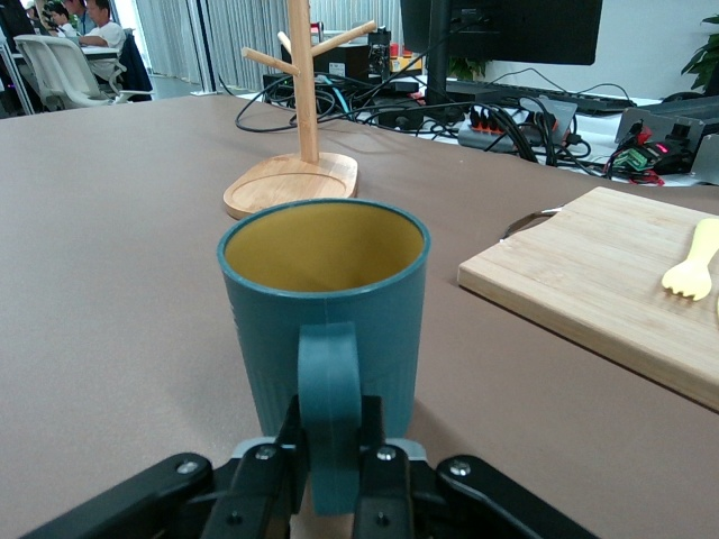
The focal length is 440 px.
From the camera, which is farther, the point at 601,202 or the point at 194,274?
the point at 601,202

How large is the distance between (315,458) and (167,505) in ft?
0.152

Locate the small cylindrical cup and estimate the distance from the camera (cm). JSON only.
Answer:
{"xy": [326, 326], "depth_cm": 14.2}

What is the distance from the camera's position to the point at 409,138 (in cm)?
69.8

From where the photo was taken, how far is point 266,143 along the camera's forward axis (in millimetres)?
680

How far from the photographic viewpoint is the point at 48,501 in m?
0.179

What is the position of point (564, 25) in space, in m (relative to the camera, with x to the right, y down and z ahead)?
(0.340, -0.420, 0.727)

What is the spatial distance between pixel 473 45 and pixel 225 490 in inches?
37.15

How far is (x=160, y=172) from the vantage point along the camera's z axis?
0.560 meters

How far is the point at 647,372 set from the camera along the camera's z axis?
0.235 metres

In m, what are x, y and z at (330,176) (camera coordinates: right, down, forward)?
(-0.037, -0.112, 0.500)

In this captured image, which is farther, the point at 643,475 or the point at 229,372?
the point at 229,372

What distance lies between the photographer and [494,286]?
29.3 cm

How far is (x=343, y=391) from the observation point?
0.127 m

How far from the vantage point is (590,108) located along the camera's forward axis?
0.878m

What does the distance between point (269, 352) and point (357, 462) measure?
0.157ft

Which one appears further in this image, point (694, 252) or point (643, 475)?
point (694, 252)

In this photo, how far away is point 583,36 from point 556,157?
278 millimetres
